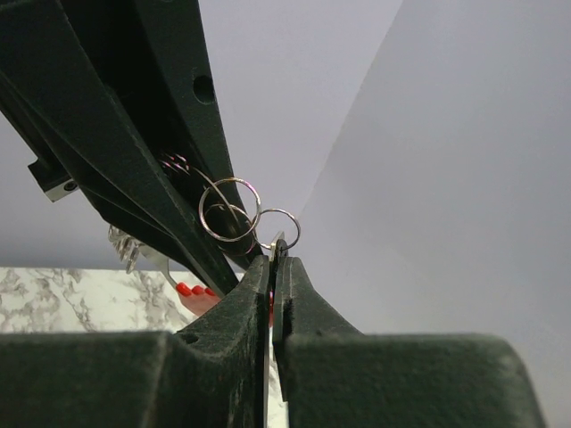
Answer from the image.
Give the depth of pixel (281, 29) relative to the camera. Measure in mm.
Somewhere near 727 mm.
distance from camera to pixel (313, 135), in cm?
Close to 90.6 cm.
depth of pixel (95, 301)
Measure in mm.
The depth is 641 mm.
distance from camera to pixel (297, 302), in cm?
Approximately 9.6 cm.
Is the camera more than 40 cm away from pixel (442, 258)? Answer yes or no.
Yes.
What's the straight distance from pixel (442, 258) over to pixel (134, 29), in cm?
That's roughly 69.5 cm.
